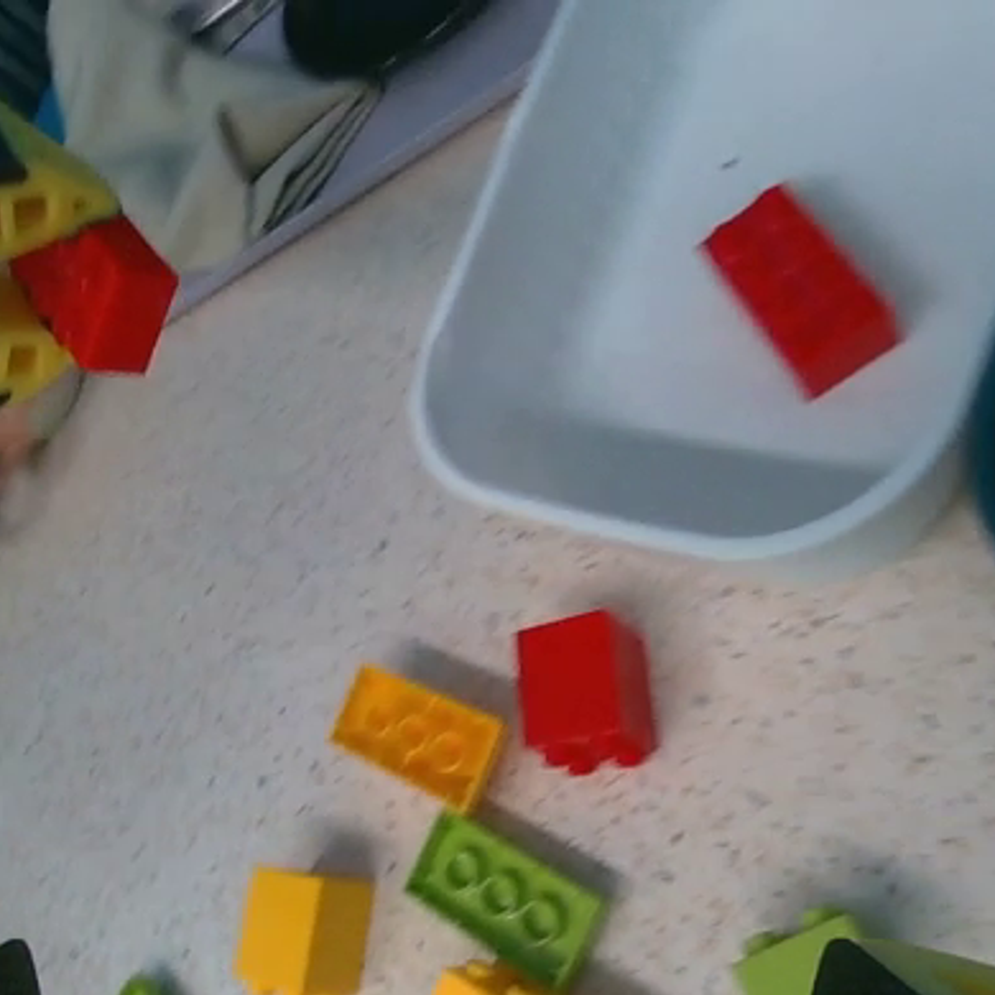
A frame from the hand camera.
Q: Going by the picture, should the green lego at pixel (776, 970) be shifted left or right to make it more off-centre?
A: right
Q: Suppose the image is mirrored across its vertical midline. Is the green lego at pixel (776, 970) then left or right of centre?
A: left
